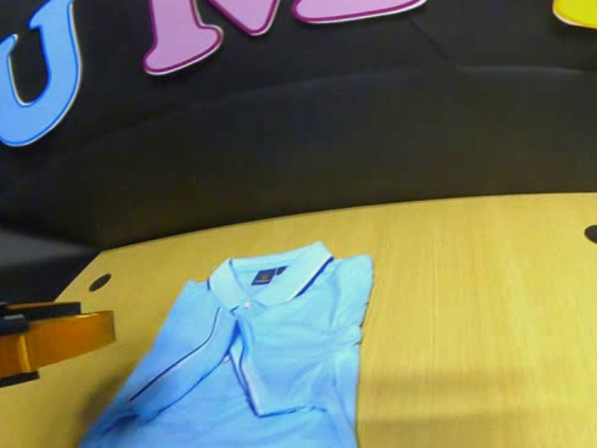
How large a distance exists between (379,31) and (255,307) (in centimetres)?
40.1

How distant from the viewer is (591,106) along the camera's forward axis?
1.302ft

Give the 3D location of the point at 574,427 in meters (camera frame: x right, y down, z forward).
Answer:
(0.183, 0.156, 0.182)

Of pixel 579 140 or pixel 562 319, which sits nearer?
pixel 562 319

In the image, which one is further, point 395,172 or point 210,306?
point 395,172

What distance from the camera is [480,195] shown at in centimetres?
55.4

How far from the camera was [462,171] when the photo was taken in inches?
20.96

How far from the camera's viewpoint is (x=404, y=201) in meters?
0.60

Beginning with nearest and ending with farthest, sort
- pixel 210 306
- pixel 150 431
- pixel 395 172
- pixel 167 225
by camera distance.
1. pixel 150 431
2. pixel 210 306
3. pixel 395 172
4. pixel 167 225

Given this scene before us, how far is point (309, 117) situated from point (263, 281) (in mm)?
257

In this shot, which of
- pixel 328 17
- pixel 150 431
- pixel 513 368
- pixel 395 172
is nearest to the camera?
pixel 513 368

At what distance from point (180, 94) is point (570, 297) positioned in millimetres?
574

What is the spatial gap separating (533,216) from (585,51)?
0.28 metres

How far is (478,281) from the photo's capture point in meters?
0.37

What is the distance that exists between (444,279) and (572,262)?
5.93 inches

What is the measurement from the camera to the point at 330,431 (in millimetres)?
251

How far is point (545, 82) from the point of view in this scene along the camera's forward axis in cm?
40.1

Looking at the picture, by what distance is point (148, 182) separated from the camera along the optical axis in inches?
26.06

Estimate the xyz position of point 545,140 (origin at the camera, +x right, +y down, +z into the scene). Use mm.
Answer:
(325, -151, 457)

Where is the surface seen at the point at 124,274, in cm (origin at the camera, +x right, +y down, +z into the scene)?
(-33.7, 8.4, 69.0)

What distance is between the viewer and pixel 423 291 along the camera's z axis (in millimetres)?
387

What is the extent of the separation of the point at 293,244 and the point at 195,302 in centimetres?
17.3

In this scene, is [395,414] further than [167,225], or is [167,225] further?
[167,225]
